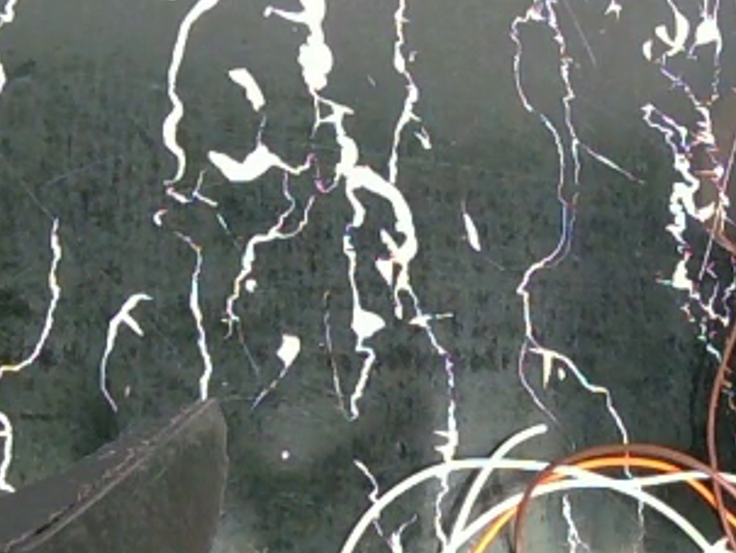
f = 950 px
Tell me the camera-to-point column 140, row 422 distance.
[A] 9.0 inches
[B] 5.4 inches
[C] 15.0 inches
[A]
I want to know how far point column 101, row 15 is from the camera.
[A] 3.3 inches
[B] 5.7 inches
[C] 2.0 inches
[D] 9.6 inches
[D]
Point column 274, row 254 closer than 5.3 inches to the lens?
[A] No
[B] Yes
[A]
